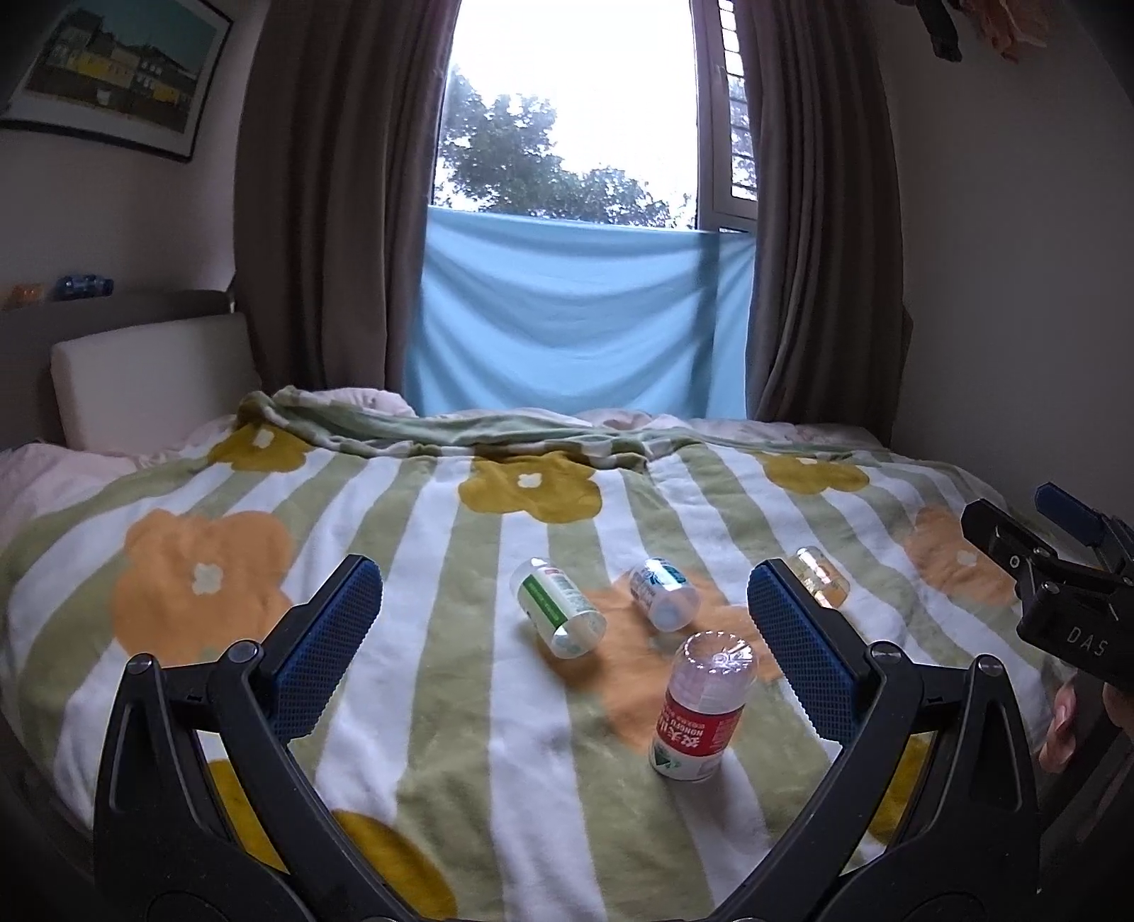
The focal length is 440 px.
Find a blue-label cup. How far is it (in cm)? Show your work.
Location: (663, 592)
Endpoints: (641, 610), (686, 578)
Apparent size = √((686 - 641)² + (610 - 578)²) = 55 px
Physical size ≈ 5.7 cm
Depth = focal length × physical size / apparent size = 440 × 5.7 / 55 = 45.6 cm
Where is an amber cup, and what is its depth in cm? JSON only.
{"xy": [822, 575], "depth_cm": 45.1}
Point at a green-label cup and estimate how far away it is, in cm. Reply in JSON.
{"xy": [559, 606], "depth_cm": 38.4}
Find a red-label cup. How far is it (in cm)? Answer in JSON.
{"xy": [701, 701], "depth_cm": 22.9}
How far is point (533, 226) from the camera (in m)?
1.102
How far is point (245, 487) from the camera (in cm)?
55.5
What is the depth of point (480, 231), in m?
1.075
